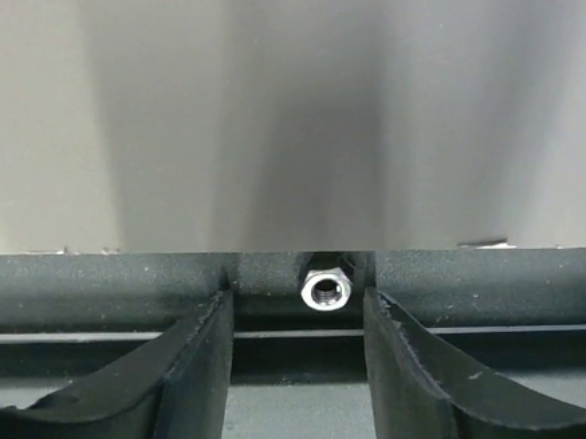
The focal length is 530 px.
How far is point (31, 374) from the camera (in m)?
0.145
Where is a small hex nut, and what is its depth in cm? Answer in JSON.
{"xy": [326, 291], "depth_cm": 14.5}
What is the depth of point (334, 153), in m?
0.111
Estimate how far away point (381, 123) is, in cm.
10.8
